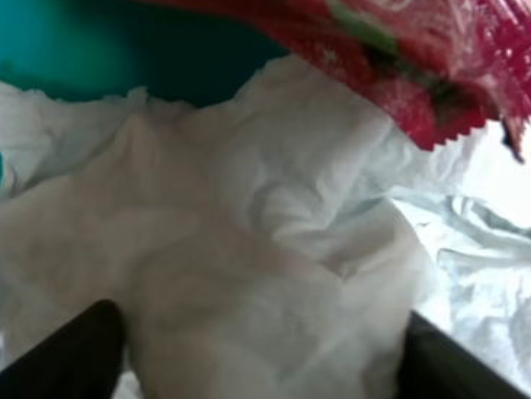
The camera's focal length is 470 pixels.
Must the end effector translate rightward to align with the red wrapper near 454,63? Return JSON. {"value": true}
